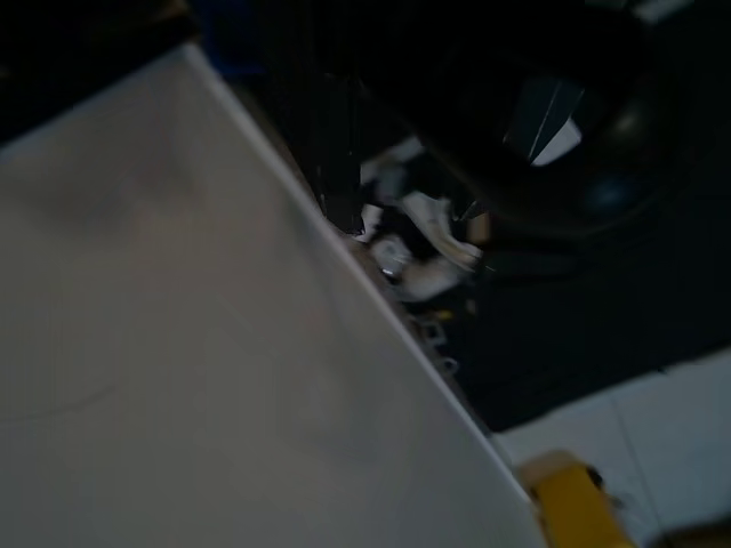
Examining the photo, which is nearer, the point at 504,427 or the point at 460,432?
the point at 460,432

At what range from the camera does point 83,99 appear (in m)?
0.327

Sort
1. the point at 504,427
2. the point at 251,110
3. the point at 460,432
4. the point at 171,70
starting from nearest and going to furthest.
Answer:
the point at 171,70 < the point at 251,110 < the point at 460,432 < the point at 504,427

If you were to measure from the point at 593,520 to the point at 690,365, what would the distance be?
0.472 m

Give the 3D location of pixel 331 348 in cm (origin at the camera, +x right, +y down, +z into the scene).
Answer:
(-4.2, 7.8, 52.5)

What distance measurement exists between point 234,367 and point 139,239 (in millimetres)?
114

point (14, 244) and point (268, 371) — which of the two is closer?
point (14, 244)

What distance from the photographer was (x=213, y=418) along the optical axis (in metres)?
0.295

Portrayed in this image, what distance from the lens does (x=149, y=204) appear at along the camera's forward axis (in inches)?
13.61

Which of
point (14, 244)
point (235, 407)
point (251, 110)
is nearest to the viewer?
point (14, 244)

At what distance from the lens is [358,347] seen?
1.998ft

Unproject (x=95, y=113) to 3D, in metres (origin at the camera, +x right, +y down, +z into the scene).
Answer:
(-0.205, -0.125, 0.338)

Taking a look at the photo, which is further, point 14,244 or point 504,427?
point 504,427

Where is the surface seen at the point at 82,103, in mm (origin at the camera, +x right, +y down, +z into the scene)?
(-208, -129, 327)

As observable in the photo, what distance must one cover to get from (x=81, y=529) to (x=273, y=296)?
0.284 meters

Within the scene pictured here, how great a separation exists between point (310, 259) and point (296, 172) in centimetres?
16.7

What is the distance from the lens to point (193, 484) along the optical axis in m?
0.254

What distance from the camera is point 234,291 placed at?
0.395m

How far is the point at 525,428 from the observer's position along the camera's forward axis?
116.9 cm

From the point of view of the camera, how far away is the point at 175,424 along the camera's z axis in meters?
0.265

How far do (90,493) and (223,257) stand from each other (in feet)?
0.776

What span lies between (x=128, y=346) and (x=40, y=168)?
0.388 ft

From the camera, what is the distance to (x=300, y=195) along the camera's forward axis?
2.225ft
